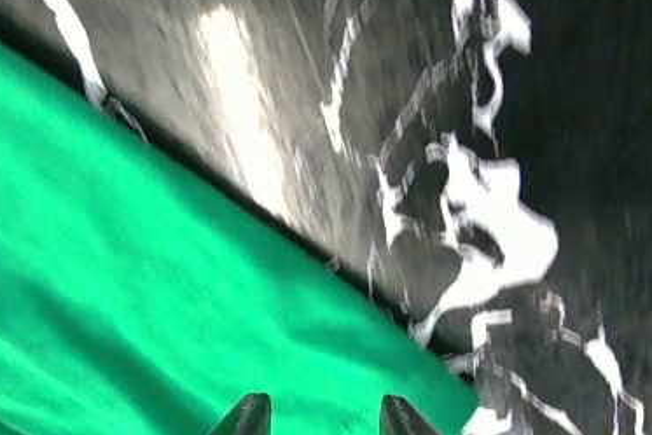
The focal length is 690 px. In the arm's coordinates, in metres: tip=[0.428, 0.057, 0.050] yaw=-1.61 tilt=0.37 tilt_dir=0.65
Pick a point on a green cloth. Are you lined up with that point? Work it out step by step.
Green cloth: pixel (18, 310)
Going straight down, the gripper lands at: (353, 327)
Offset right in the image ≈ -0.100 m
Offset up in the image ≈ -0.009 m (as if seen from straight overhead; perspective puts the point's pixel above the landing spot)
Image right, in the arm's axes = (cos(yaw), sin(yaw)) = (cos(-1.61), sin(-1.61)) = (-0.039, -0.999)
Image up, in the arm's axes = (-sin(yaw), cos(yaw)) = (0.999, -0.039)
Move = offset right × image right + offset up × image up = -0.100 × (-0.039, -0.999) + (-0.009) × (0.999, -0.039) = (-0.005, 0.100) m
New position = tip + move = (0.428, 0.057) + (-0.005, 0.100) = (0.423, 0.157) m
Length of the move = √((-0.005)² + 0.100²) = 0.100 m
Lined up (within 0.02 m)? 0.100 ≥ 0.02, so no
